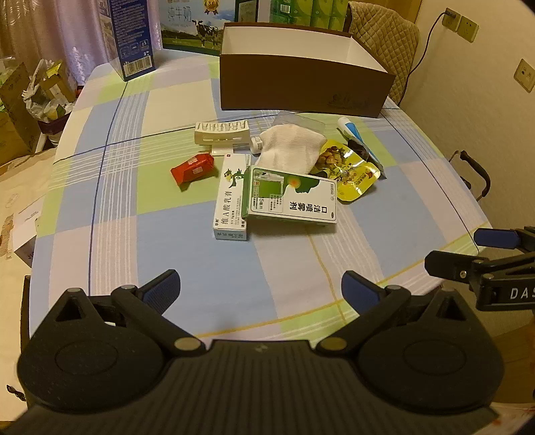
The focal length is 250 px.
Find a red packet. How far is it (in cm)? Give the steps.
Location: (192, 168)
Opposite edges: (174, 179), (213, 159)
Apparent size = √((213 - 174)² + (179 - 159)²) = 44 px
Actual size ≈ 6.3 cm
Distance from the camera = focal length · actual size / apparent size = 250 · 6.3 / 44 = 35.8 cm
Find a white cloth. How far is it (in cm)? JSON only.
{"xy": [289, 150], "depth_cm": 31.9}
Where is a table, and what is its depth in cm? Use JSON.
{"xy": [200, 261], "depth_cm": 28.3}
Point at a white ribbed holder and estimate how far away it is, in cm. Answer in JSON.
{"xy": [222, 132], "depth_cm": 35.3}
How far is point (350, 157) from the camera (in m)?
0.359
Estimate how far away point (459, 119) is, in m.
0.713
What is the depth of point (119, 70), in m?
0.495
